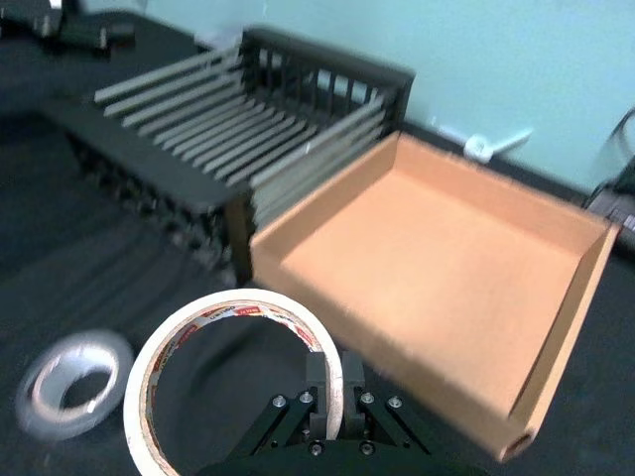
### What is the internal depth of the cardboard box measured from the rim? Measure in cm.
4 centimeters.

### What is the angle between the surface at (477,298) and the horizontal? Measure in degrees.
0 deg.

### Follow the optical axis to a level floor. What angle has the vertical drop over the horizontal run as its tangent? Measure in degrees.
44 deg.

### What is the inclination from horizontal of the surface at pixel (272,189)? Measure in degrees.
87 deg.

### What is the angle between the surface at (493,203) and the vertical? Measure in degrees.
2 deg.

